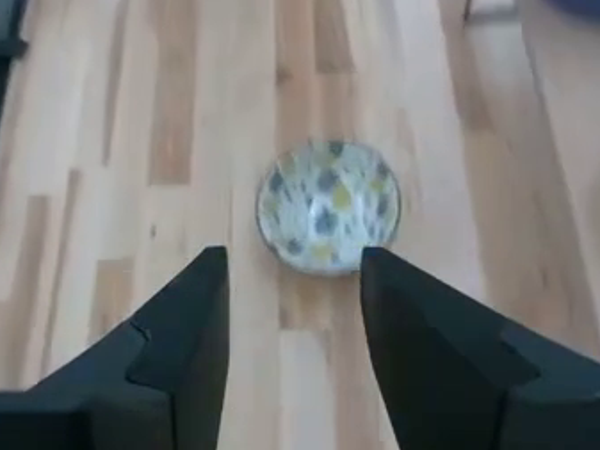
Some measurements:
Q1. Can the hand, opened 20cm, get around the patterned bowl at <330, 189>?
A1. Yes

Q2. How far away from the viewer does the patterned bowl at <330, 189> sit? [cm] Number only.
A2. 52.5

